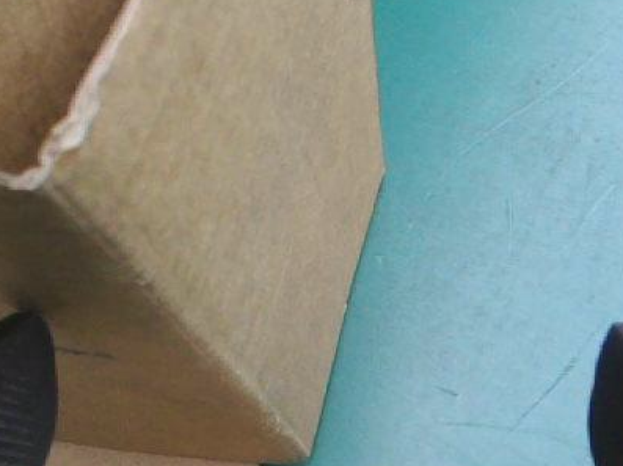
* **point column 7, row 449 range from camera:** 108 millimeters.
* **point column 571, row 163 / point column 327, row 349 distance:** 112 millimeters.
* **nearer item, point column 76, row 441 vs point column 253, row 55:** Point column 253, row 55.
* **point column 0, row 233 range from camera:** 98 millimeters.
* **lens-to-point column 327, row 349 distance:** 234 millimeters.
